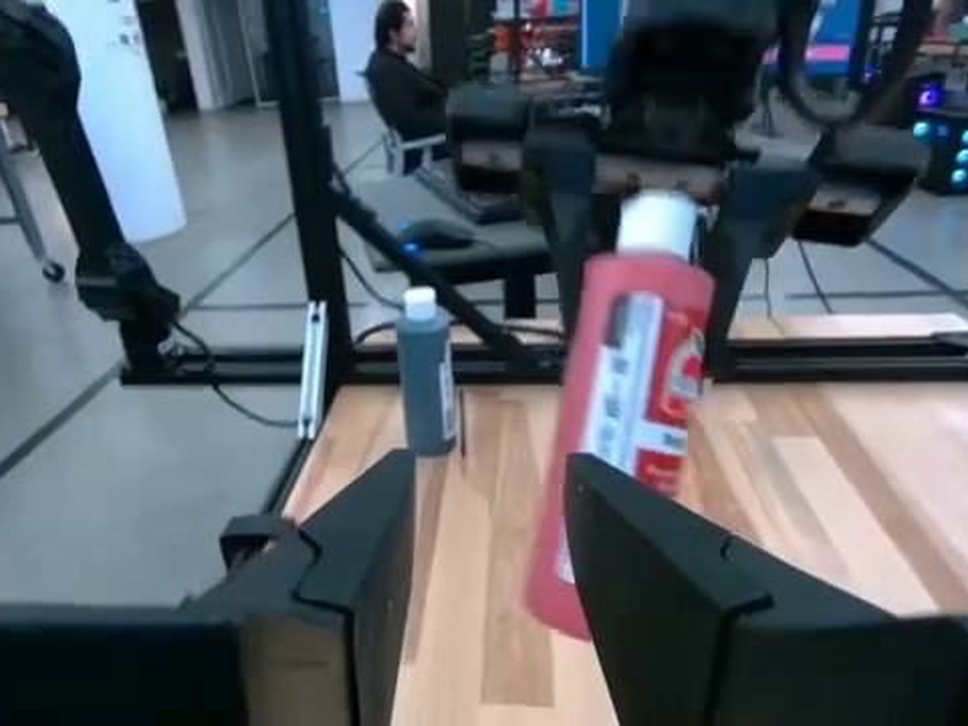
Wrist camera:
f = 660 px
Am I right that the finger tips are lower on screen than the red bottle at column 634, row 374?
yes
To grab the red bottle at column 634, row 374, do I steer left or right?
right
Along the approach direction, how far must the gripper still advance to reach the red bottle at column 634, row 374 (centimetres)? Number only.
12.9
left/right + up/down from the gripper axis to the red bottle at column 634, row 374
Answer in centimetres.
6.5 to the right / 3.2 down
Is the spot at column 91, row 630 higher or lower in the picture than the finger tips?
lower
